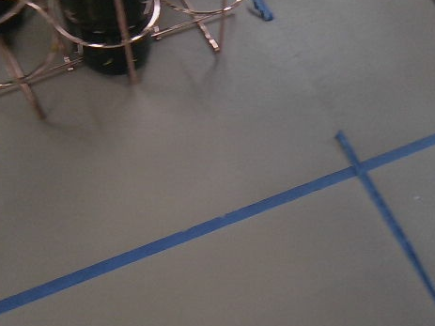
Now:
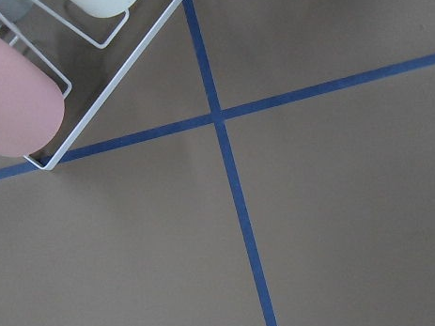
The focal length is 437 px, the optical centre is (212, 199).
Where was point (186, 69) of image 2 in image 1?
out of view
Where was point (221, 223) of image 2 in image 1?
out of view
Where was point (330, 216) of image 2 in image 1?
out of view
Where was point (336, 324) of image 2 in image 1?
out of view
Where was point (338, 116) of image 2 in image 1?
out of view
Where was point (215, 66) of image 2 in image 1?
out of view
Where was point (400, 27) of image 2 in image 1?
[65, 234]
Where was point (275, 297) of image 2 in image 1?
out of view
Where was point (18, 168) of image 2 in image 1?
out of view
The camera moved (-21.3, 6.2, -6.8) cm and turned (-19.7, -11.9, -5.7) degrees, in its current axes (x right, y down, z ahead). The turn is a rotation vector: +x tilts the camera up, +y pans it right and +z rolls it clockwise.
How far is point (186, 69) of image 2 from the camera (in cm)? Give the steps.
Same point in image 1: out of view, so can't triangulate
Depth by eye ≈ 41.7 cm
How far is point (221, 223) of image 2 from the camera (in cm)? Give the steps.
Same point in image 1: out of view, so can't triangulate
Depth by eye ≈ 41.2 cm
